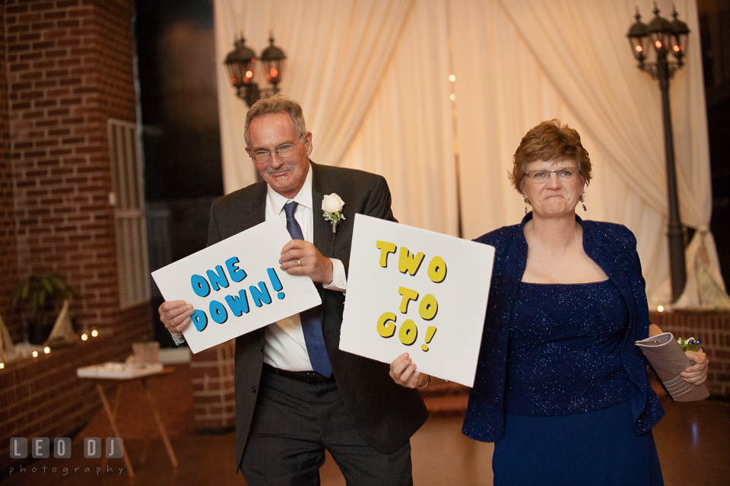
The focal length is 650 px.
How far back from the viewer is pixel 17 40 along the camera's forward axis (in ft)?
19.0

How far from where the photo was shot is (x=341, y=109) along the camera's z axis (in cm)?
608

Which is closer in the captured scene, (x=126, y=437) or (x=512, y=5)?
(x=126, y=437)

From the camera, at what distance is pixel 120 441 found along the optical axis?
4.25m

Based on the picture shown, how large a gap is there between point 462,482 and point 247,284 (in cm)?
225

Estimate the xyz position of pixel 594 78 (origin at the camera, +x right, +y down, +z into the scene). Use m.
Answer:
(2.11, -1.51, 5.93)

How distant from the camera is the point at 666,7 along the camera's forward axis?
19.1ft

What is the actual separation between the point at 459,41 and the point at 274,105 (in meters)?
4.47

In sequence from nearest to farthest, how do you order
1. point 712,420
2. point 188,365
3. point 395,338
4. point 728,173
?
point 395,338, point 712,420, point 728,173, point 188,365

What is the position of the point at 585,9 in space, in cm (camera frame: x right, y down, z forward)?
(205, -216, 598)

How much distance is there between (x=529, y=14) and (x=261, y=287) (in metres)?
4.96

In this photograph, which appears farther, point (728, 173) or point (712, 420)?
point (728, 173)

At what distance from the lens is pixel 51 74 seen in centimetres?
585

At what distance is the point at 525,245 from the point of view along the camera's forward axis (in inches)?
81.1

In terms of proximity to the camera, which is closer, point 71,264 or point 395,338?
point 395,338

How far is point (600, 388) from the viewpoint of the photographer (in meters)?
1.96

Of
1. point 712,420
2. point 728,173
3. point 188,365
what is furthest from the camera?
point 188,365

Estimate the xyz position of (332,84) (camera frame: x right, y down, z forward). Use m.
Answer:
(-0.30, -1.49, 6.07)

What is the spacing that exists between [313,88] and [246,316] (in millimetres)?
4313

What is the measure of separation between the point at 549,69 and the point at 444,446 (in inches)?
144

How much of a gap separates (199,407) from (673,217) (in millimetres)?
4104

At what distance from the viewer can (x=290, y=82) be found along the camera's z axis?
6.09 meters

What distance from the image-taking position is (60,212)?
5895 mm
